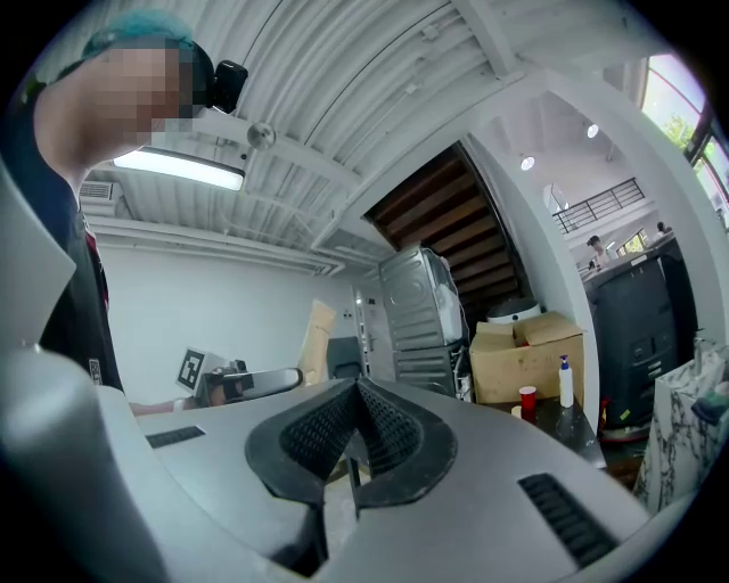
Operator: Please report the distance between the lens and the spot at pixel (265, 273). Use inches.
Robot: Somewhere near 91.1 inches.
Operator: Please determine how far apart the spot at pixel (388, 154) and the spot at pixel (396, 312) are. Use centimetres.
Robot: Approximately 139.0 centimetres.
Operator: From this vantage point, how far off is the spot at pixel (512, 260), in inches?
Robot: The depth is 68.7 inches.
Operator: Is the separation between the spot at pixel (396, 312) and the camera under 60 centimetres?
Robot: nope
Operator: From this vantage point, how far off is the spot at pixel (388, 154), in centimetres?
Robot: Approximately 126.3 centimetres.
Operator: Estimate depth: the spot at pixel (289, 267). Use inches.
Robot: 98.4 inches, roughly.
